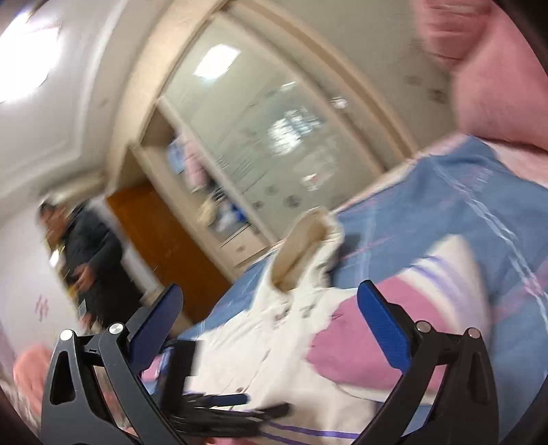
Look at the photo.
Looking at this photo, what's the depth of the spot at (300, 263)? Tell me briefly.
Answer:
About 58.0 centimetres from the camera.
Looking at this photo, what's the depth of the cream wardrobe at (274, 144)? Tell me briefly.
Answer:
About 105.6 centimetres from the camera.
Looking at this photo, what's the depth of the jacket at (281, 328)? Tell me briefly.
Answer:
About 42.9 centimetres from the camera.
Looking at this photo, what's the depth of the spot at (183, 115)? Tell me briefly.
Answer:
About 118.7 centimetres from the camera.
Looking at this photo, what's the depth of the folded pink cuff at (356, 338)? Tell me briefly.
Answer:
About 23.8 centimetres from the camera.
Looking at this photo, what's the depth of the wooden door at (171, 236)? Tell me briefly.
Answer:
About 213.7 centimetres from the camera.
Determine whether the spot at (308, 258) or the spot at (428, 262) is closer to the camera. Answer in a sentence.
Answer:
The spot at (428, 262) is nearer.
